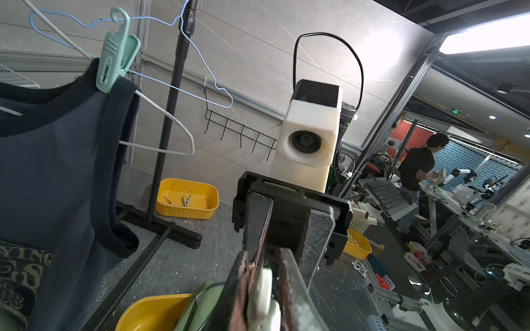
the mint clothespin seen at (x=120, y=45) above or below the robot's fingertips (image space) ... above
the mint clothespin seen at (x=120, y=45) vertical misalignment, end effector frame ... up by 0.098 m
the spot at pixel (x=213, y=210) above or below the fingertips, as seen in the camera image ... above
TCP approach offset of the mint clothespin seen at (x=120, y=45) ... 0.126 m
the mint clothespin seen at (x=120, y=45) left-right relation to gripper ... left
